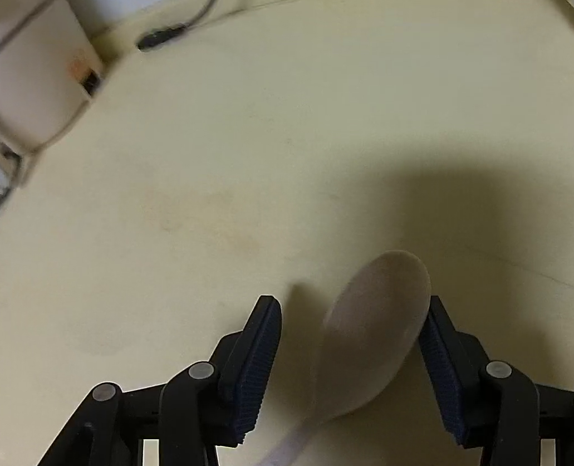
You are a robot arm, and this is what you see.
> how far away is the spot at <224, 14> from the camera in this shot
Somewhere near 32.6cm.
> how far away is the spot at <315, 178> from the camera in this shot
Somewhere near 17.6cm.
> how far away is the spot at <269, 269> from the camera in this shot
Somewhere near 15.9cm.
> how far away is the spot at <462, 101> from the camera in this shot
Somewhere near 17.2cm.
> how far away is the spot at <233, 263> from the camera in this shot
Somewhere near 16.7cm.
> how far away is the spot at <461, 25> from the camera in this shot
Somewhere near 21.0cm.
